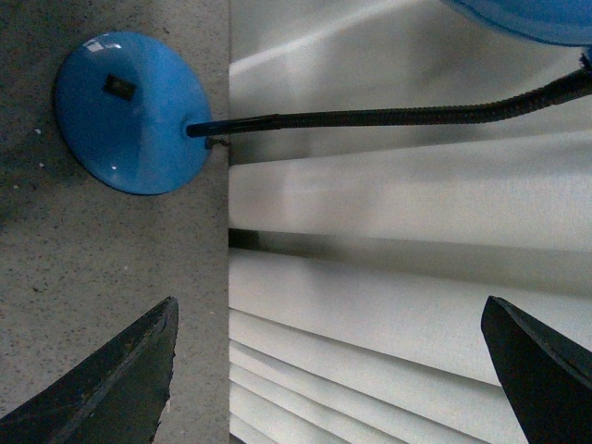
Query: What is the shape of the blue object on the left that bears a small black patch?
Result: Round and disc-like
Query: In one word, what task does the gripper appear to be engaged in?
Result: Reaching
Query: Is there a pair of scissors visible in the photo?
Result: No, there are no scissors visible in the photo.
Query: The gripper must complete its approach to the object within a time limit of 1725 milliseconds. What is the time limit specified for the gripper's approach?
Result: The specified time limit is 1725 milliseconds.
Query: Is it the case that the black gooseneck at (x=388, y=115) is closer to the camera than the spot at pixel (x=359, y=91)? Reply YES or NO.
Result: YES
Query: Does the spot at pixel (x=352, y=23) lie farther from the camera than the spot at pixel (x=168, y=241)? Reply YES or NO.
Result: NO
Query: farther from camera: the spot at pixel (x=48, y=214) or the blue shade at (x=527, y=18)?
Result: spot at pixel (x=48, y=214)
